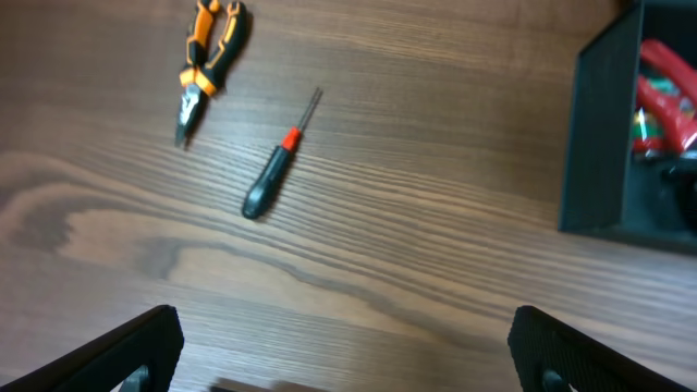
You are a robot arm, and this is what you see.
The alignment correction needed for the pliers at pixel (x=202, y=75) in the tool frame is 147mm left and 26mm up.
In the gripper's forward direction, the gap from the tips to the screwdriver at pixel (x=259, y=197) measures 227mm.
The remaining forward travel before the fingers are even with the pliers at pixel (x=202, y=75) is 299mm.
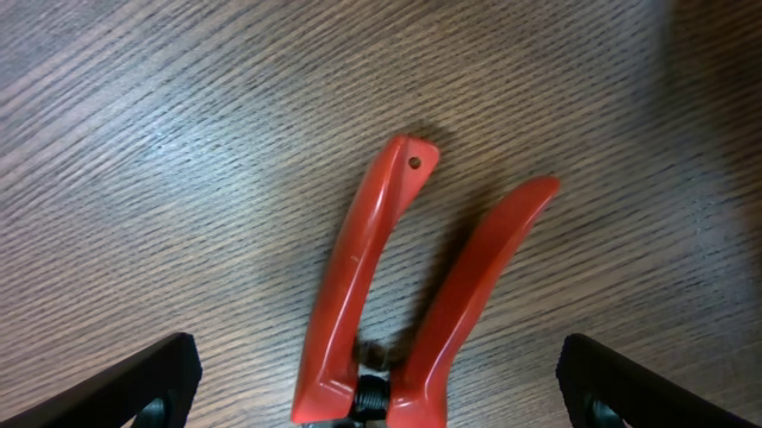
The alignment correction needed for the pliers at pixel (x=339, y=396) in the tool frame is 12mm left and 29mm down.
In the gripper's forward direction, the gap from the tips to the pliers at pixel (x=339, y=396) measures 11mm.
